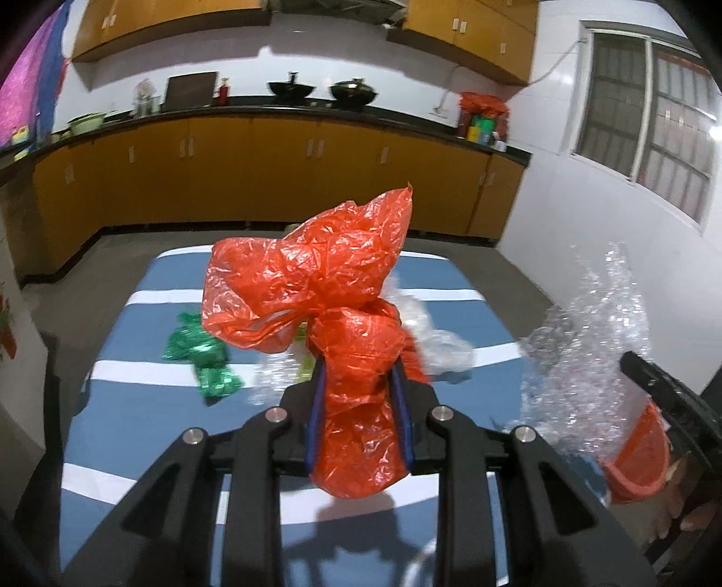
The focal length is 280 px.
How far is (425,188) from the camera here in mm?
1655

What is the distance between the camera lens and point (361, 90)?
52.41 inches

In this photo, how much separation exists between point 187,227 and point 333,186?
3.206ft

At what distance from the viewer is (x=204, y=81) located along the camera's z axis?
1276mm

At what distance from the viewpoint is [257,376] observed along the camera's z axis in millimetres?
246

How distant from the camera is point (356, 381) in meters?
0.099

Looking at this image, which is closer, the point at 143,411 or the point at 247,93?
the point at 143,411

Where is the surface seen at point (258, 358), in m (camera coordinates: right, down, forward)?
(-0.104, 0.065, 0.267)

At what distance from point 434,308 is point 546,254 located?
1695 mm

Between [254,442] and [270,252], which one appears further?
[270,252]

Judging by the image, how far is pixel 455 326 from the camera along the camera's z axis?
1.204ft

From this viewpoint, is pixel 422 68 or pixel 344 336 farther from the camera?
pixel 422 68

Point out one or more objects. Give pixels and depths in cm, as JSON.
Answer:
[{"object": "knotted orange plastic bag", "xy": [315, 289], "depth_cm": 11.2}, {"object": "blue striped table", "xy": [135, 414], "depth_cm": 17.4}, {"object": "small green foil wrapper", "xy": [198, 356], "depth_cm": 21.6}]

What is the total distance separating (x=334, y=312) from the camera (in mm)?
111

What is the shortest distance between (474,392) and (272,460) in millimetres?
271

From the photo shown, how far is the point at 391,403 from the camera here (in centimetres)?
9.8

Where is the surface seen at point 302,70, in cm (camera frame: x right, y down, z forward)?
(-40.3, -158.6, 144.6)
